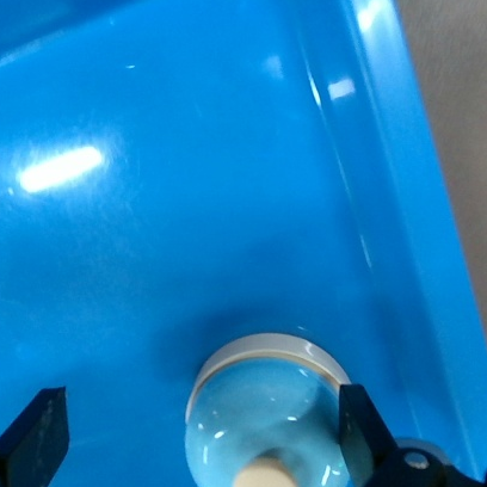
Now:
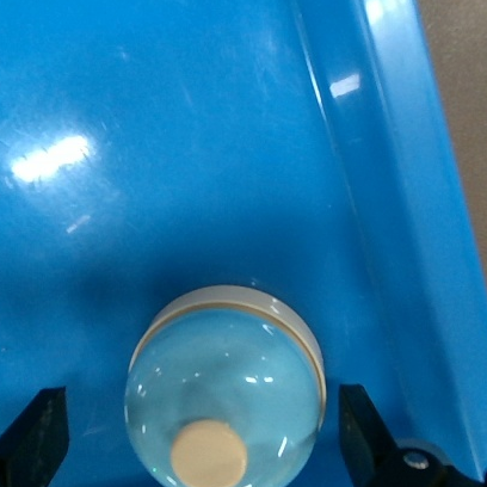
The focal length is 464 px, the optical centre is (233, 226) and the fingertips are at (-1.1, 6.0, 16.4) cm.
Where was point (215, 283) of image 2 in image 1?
[253, 332]
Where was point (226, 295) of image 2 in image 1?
[266, 346]
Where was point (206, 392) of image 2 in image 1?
[259, 432]
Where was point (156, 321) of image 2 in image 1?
[209, 369]
